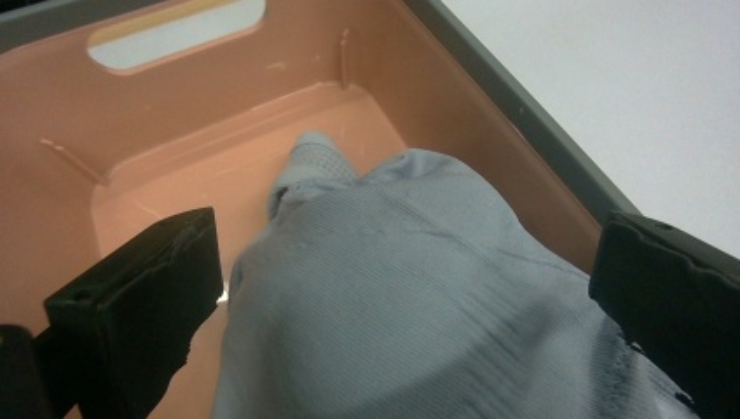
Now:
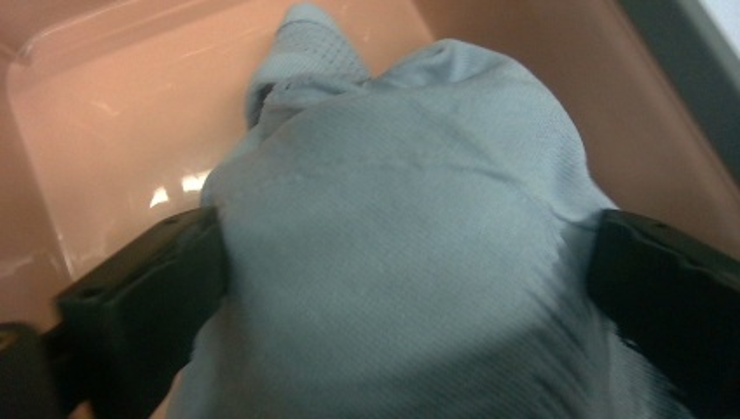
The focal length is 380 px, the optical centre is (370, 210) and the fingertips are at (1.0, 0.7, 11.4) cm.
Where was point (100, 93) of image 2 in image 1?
[154, 203]
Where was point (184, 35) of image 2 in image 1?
[220, 158]
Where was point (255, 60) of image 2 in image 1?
[274, 172]
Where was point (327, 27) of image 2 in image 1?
[327, 146]
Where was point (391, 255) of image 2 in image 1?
[363, 289]
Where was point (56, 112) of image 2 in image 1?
[123, 218]
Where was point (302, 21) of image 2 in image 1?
[309, 143]
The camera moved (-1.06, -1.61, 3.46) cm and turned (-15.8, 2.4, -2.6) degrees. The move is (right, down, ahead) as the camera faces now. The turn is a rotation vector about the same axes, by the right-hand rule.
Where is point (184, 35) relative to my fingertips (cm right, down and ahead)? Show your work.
Same point in image 1: (220, 158)
Lens distortion: small, but the parallax is too slight for a reliable depth
Depth by eye ≈ 16.5 cm
Right of the camera = (x − centre x) × depth ÷ focal length = (184 − 370) × 16.5 ÷ 380 = -8.1 cm
Down from the camera = (y − centre y) × depth ÷ focal length = (35 − 210) × 16.5 ÷ 380 = -7.6 cm
Offset = (right, down, depth) − fingertips = (-8.1, -7.6, 16.5) − (1.0, 0.7, 11.4) = (-9.1, -8.3, 5.1) cm
Between the fingers? no
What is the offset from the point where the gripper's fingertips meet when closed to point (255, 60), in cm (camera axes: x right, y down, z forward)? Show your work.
Same point in image 1: (274, 172)
Lens distortion: small
Corrected for the turn = (274, 172) rotated by (15.8, -2.4, 2.6) degrees = (254, 54)
Disparity in y = 54 − 60 = -6 px, too small to triangulate
Depth by eye ≈ 16.4 cm
Right of the camera = (x − centre x) × depth ÷ focal length = (255 − 370) × 16.4 ÷ 380 = -5.0 cm
Down from the camera = (y − centre y) × depth ÷ focal length = (60 − 210) × 16.4 ÷ 380 = -6.5 cm
Offset = (right, down, depth) − fingertips = (-5.0, -6.5, 16.4) − (1.0, 0.7, 11.4) = (-6.0, -7.2, 5.0) cm
Between the fingers? no
